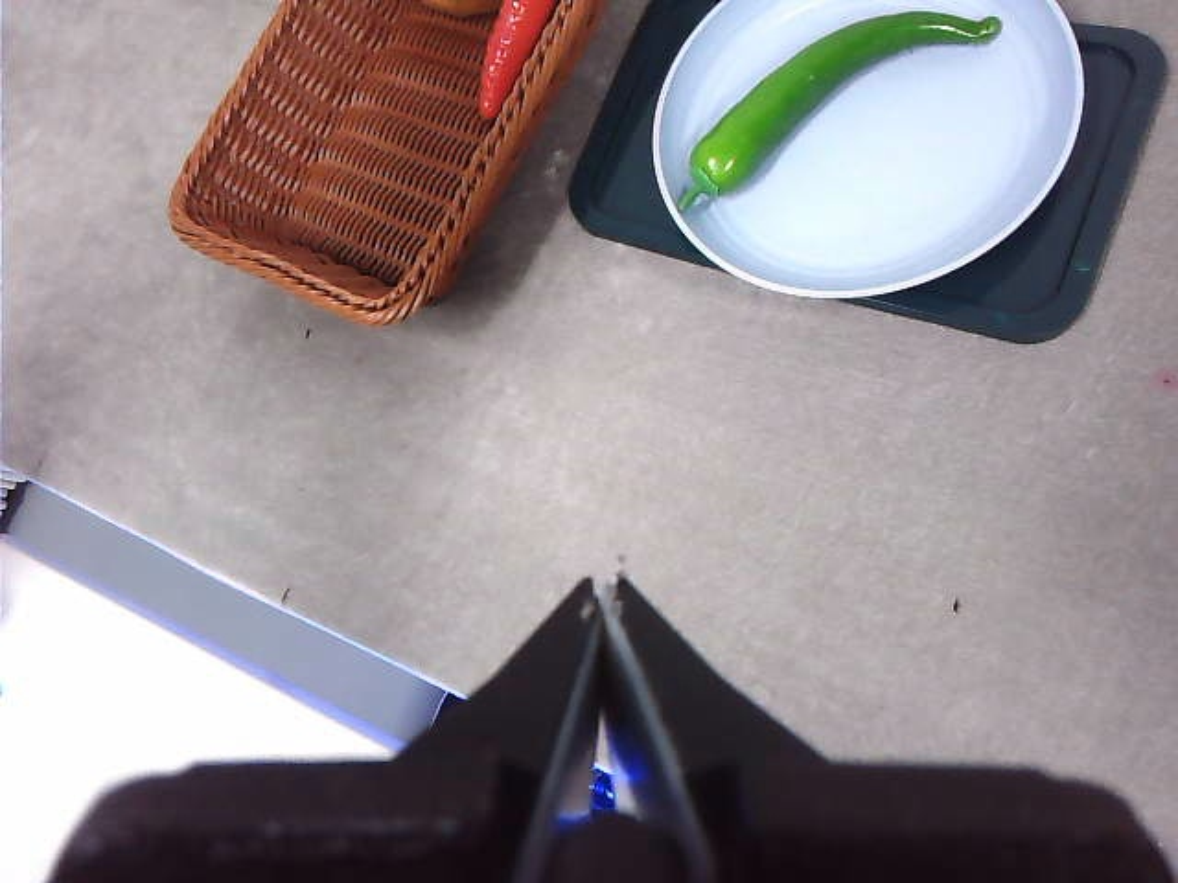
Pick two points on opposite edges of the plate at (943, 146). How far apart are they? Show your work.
Actual size: about 19.1 cm
Edge pixels: (654, 149), (1072, 149)
Size in pixels = 1072 - 654 = 418 px
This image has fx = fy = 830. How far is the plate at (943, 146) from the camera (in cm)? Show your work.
Distance from the camera = focal length * actual size / size in pixels = 830 * 19.1 / 418 = 37.9 cm
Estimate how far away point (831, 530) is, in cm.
38.5
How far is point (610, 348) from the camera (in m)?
0.45
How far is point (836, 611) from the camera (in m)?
0.38
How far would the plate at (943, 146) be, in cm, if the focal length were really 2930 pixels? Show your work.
Distance from the camera = focal length * actual size / size in pixels = 2930 * 19.1 / 418 = 133.9 cm
